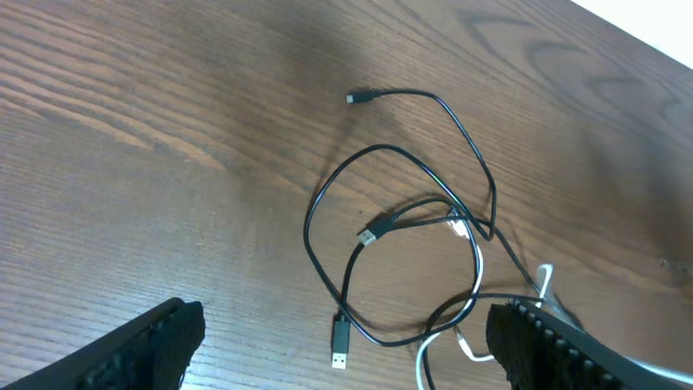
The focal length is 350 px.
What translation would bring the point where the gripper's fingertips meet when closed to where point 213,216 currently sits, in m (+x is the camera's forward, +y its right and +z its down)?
(0.198, -0.112, -0.017)

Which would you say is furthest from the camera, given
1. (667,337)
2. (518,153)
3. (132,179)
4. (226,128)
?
(667,337)

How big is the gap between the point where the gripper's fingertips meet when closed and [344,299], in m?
0.232

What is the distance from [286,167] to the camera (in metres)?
0.317

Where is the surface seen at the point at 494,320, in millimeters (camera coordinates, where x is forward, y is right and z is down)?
(90, 37, 32)

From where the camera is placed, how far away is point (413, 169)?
1.173ft

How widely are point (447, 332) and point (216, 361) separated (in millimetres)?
216

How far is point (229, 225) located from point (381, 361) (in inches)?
7.29

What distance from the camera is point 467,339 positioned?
35.5 centimetres

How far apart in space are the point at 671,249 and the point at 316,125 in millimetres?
506

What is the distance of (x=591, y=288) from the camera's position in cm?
41.6

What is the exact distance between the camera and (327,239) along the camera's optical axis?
0.321 metres

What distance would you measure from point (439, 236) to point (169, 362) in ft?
1.017

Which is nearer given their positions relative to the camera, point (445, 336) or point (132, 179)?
point (132, 179)

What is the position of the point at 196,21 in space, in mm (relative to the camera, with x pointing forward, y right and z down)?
(307, -134, -154)

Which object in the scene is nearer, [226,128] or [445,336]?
[226,128]

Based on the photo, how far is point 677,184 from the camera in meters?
0.489

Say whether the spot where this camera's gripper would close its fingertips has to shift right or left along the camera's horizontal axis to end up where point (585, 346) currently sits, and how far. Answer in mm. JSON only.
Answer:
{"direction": "right", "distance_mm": 46}

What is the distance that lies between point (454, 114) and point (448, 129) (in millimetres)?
18

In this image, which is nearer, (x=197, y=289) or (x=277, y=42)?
(x=197, y=289)

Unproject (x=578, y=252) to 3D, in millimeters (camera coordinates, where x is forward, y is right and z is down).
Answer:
(416, 274, 68)

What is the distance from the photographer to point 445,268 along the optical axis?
0.356 m

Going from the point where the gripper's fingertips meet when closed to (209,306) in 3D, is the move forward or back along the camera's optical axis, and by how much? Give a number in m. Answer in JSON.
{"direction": "forward", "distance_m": 0.189}

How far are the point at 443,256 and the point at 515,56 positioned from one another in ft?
0.852

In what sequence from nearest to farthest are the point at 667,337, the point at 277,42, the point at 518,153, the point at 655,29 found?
the point at 277,42
the point at 518,153
the point at 667,337
the point at 655,29

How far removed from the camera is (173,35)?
299 mm

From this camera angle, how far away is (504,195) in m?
0.390
